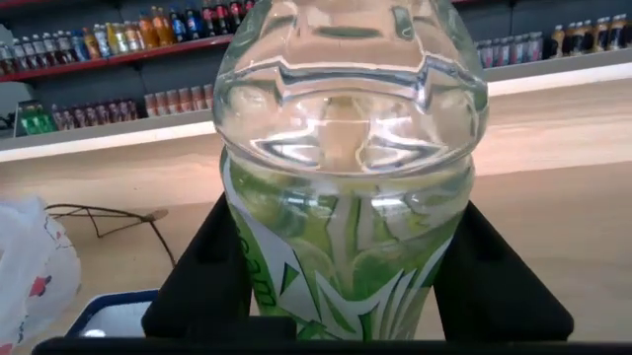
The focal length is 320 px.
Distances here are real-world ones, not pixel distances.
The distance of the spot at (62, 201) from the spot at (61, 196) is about 0.012m.
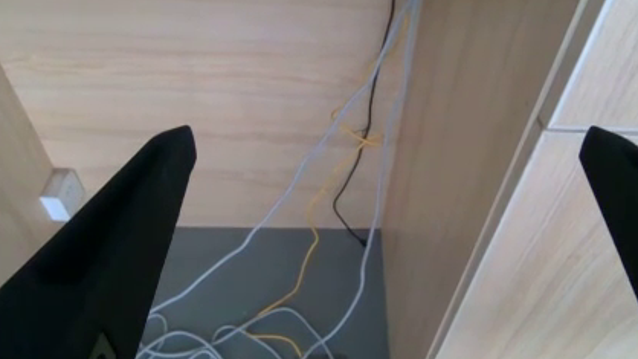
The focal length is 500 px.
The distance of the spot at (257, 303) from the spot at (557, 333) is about 0.716m.
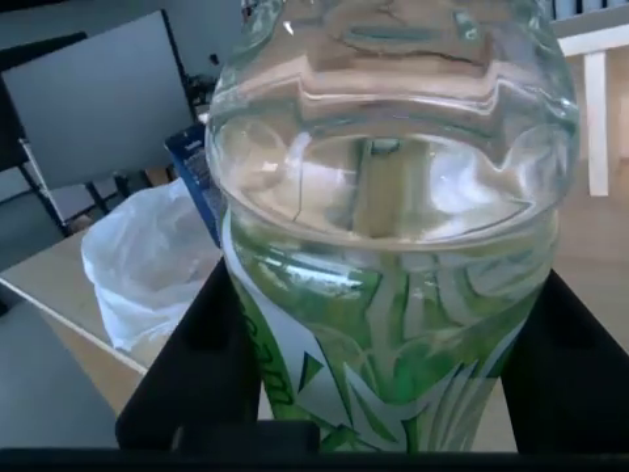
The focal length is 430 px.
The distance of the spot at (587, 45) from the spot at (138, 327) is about 0.530m.
